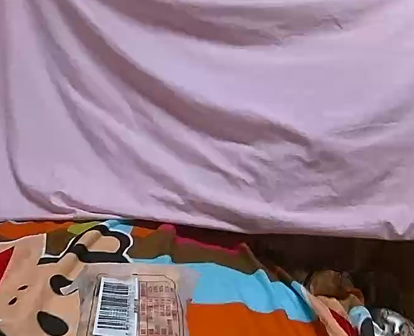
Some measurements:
**Question:** Estimate the distance between the camera and pixel 96,221.
**Answer:** 73 cm

**Question:** How long would a straight line from pixel 298,260 to pixel 96,221 be?
**Answer:** 33 cm

**Question:** Which would the camera see as farther away: pixel 139,251 or pixel 54,120?
**Answer:** pixel 54,120

**Question:** what is distance between pixel 42,221 and pixel 139,251
**Answer:** 19 cm

**Question:** depth of pixel 116,281
**Answer:** 14 cm

**Question:** Give me the range from the camera to pixel 298,260.
**Answer:** 74 cm

